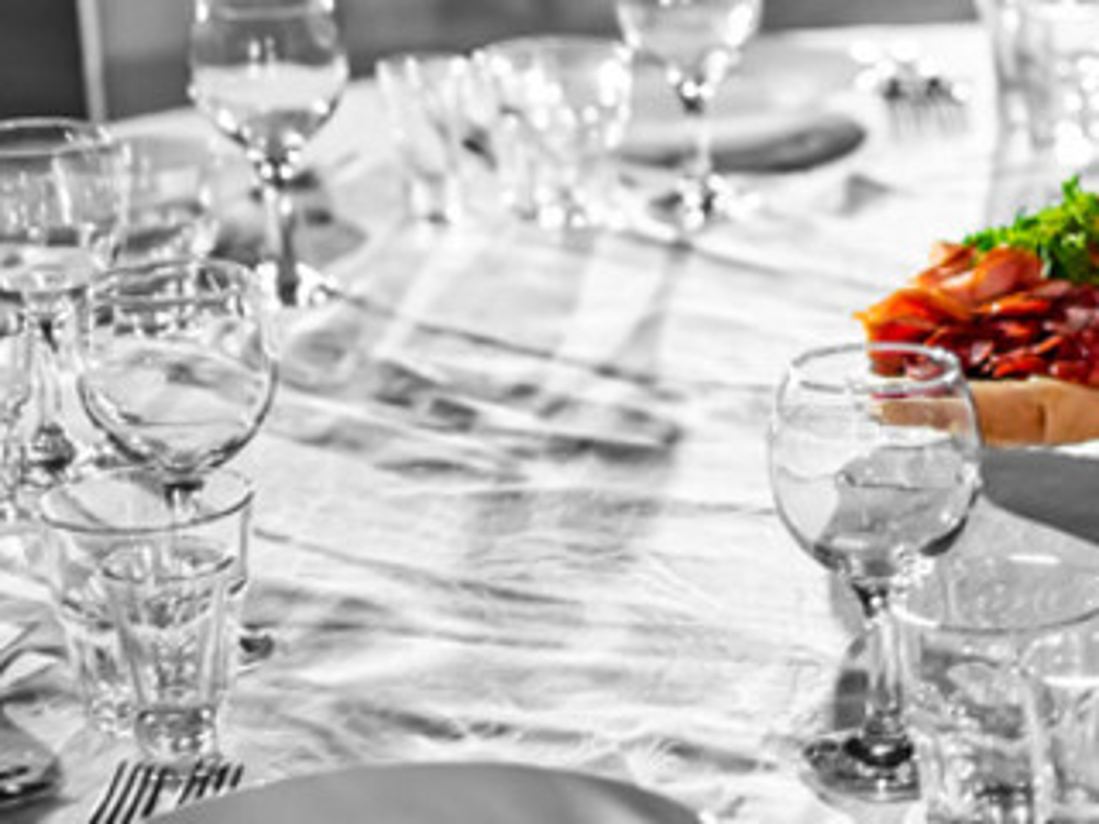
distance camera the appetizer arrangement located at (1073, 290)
258 centimetres
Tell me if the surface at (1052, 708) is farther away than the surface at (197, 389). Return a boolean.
false
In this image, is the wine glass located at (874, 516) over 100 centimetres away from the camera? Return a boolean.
true
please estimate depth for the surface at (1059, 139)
319 centimetres
